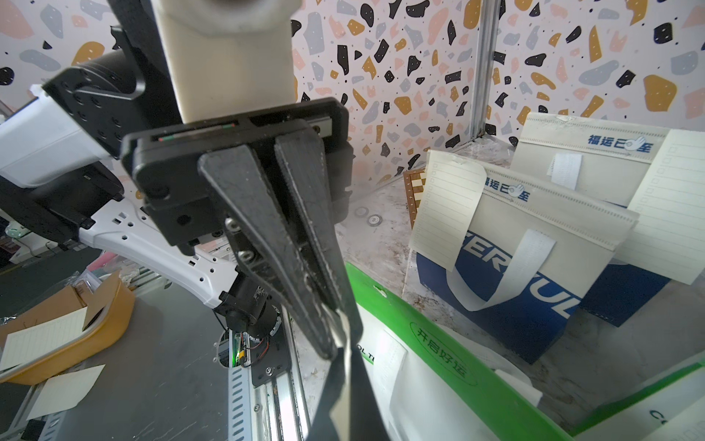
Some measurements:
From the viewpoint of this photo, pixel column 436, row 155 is 307 millimetres away.
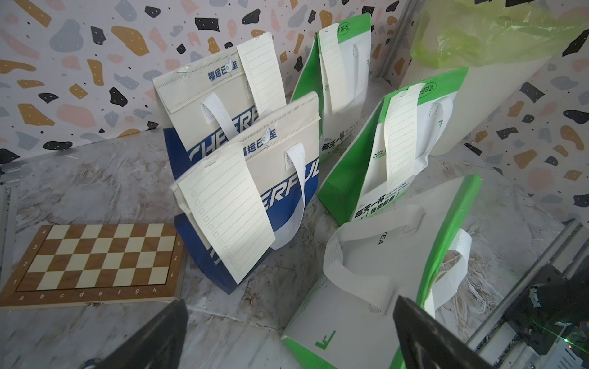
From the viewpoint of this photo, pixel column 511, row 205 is 566 millimetres away.
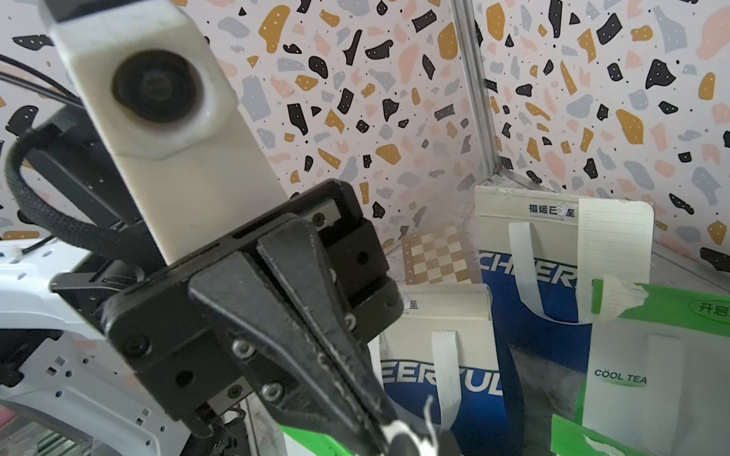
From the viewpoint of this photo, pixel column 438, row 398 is 373 millimetres away.
